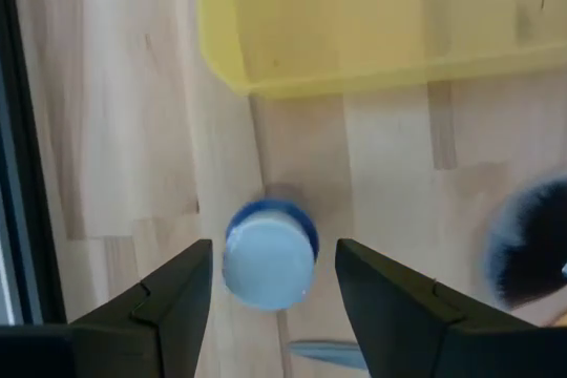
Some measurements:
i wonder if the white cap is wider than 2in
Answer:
No
